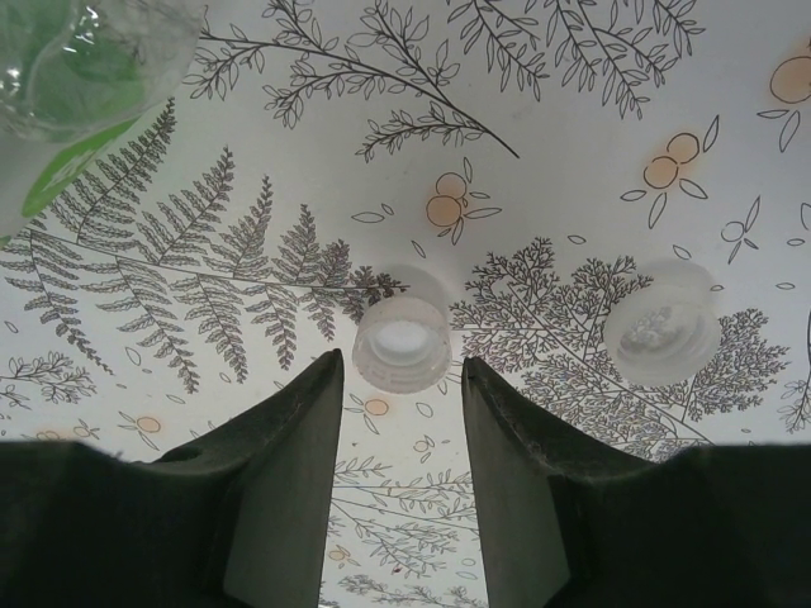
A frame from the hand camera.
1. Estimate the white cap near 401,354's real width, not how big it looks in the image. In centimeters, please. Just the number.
3.1
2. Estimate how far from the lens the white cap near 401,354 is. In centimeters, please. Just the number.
16.9
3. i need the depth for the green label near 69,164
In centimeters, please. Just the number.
10.3
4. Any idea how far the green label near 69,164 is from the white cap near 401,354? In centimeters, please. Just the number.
10.6
